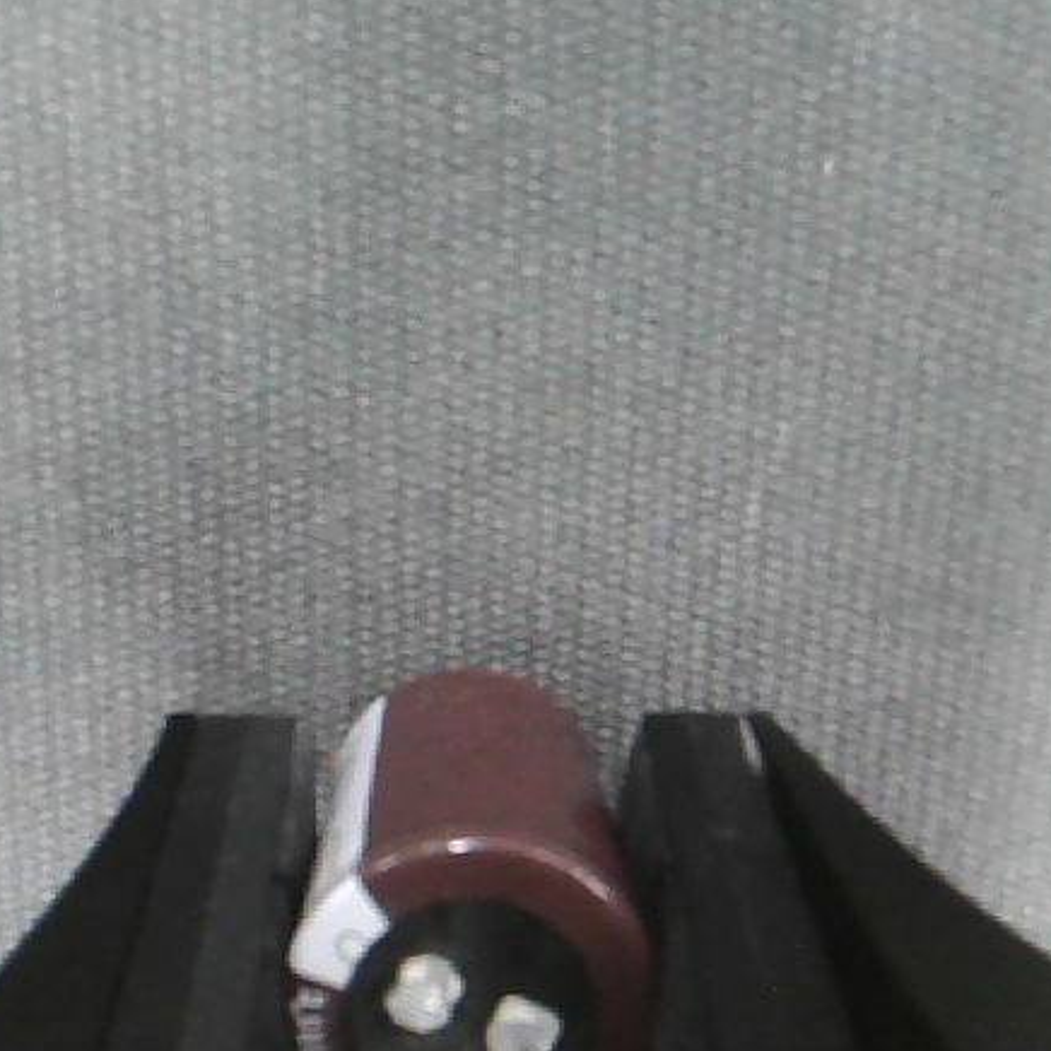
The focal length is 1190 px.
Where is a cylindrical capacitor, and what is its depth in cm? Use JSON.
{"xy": [471, 948], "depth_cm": 8.7}
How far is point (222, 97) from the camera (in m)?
0.12
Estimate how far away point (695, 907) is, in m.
0.09
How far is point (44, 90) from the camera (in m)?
0.12
